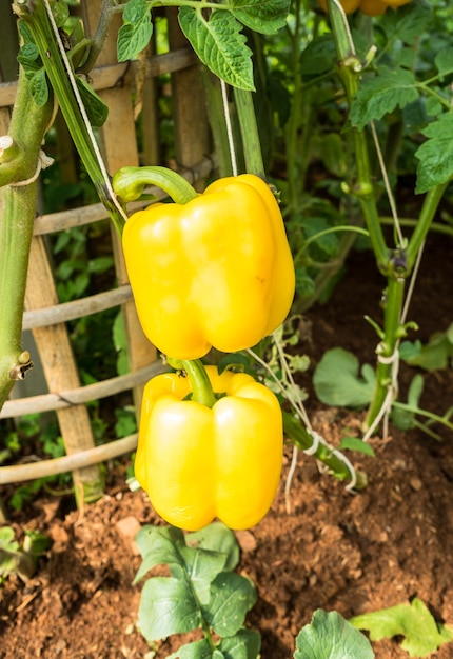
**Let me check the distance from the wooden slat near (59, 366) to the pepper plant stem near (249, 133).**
27.5 cm

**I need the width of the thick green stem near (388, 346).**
1.4 cm

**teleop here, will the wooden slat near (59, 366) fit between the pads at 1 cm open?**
no

